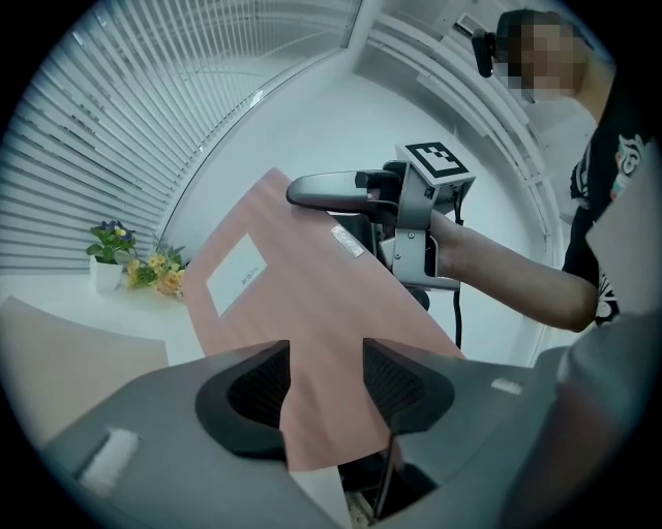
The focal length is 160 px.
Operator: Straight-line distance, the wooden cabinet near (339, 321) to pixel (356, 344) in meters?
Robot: No wooden cabinet in view, so I can't say.
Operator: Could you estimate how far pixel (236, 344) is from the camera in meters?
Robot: It's 0.138 m away.
